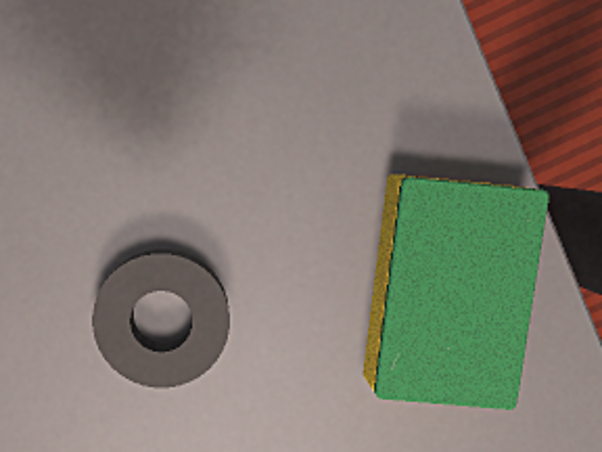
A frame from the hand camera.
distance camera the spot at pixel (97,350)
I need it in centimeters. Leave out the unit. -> 40.6
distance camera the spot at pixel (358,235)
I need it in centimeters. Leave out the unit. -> 41.6
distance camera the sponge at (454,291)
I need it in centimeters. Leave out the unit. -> 38.8
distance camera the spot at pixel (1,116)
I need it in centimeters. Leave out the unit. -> 38.8
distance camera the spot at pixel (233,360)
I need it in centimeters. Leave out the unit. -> 41.5
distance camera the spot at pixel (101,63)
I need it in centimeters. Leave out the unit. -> 39.1
